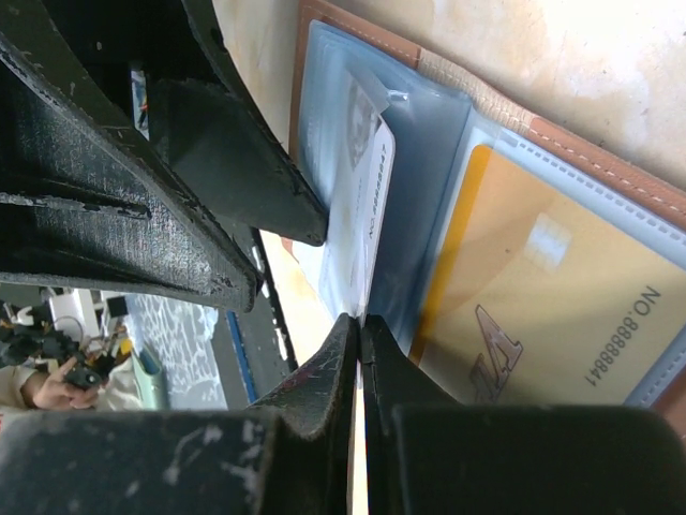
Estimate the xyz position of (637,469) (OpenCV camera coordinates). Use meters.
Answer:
(0.020, 0.014, 0.029)

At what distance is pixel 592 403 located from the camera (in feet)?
0.294

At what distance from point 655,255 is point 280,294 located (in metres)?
0.185

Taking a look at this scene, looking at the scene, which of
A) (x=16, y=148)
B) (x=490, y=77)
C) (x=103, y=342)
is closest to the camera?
(x=490, y=77)

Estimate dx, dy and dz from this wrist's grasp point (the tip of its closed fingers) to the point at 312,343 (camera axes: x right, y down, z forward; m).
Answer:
(-0.021, 0.019, 0.069)

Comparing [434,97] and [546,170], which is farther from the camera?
[434,97]

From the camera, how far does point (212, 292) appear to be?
13.2 centimetres

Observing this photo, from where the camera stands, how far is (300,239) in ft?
0.576

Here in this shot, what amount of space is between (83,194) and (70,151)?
11mm

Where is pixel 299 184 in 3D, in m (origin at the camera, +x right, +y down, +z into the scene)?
(-0.015, -0.026, 0.167)

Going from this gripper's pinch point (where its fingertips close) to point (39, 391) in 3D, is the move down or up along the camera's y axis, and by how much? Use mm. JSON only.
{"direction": "down", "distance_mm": 226}

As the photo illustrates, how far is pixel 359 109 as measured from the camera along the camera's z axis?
13.1 centimetres

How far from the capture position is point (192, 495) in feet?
0.100

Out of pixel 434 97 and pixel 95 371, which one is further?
pixel 95 371

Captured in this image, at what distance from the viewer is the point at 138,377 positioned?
21.88 inches

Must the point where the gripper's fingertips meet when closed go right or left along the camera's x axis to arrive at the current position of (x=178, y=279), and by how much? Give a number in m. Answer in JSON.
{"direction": "left", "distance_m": 0.053}

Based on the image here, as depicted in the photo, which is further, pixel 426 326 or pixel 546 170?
pixel 426 326

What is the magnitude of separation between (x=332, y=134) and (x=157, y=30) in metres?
0.072

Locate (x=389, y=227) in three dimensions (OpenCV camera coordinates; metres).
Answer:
(0.014, -0.009, 0.137)

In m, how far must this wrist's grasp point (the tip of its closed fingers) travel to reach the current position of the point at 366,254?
0.027

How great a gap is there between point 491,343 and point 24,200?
125 mm

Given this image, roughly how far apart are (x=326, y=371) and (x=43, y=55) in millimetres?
97

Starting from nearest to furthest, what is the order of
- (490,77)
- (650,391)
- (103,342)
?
(650,391), (490,77), (103,342)

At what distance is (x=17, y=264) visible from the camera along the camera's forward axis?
0.135 meters

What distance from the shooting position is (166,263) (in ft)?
0.433

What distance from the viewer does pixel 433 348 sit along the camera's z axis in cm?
13.1

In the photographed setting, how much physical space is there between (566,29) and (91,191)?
0.398ft
